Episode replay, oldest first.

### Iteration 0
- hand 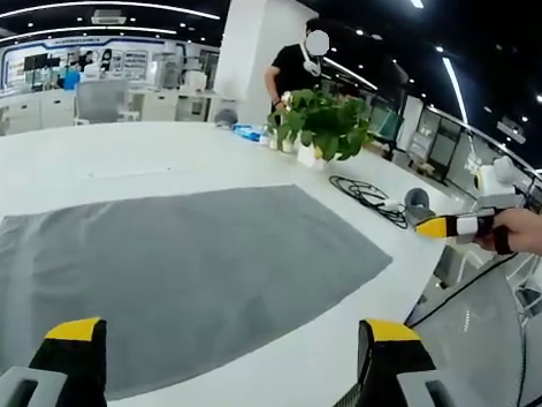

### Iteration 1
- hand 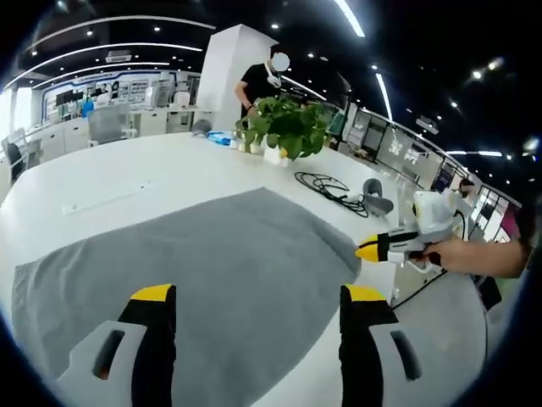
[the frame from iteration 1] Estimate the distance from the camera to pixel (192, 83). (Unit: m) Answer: around 4.868 m
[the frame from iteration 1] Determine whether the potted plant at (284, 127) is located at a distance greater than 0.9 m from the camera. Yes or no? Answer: no
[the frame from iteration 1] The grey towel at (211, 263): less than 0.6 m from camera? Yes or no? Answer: yes
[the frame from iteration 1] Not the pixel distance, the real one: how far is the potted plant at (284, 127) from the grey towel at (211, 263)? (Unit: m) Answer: around 0.537 m
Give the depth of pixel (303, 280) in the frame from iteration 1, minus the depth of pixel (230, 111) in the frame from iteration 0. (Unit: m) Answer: -0.902 m
